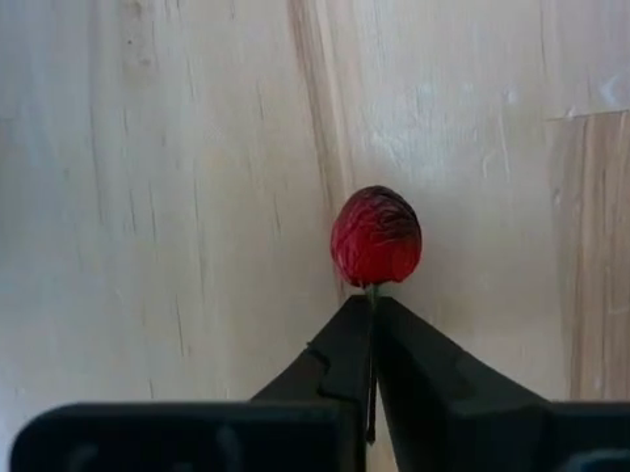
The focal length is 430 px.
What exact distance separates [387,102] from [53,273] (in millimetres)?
102

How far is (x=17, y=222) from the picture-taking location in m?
0.119

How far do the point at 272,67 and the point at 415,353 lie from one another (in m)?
0.080

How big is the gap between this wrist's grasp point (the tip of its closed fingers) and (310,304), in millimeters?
18

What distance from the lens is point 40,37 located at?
114mm

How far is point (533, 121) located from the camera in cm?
10.8

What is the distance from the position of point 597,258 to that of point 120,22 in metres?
0.141

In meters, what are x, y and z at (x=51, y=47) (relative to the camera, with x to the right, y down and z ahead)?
(-0.069, -0.049, 0.114)

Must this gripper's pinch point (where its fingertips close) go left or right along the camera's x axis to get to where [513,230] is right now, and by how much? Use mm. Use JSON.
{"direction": "right", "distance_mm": 38}

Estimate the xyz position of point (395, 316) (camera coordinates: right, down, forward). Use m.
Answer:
(0.017, 0.017, 0.090)

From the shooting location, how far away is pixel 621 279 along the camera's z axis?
0.110 metres

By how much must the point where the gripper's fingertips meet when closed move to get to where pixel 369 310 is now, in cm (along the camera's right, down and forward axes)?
(-0.2, -0.3, -1.3)

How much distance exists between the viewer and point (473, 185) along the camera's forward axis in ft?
0.363

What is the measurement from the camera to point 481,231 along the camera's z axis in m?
0.112

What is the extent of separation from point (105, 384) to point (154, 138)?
7.0 cm

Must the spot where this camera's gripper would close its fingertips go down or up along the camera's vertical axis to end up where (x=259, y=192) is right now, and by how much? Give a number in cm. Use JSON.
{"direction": "up", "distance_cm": 3.2}

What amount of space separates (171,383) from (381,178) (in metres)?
0.081

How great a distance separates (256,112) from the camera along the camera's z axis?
0.112 m

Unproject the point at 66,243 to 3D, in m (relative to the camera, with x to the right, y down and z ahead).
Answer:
(-0.068, 0.002, 0.118)

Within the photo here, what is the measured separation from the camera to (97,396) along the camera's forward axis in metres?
0.122

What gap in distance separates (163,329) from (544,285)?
0.344ft

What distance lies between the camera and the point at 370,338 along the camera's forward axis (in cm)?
8.2
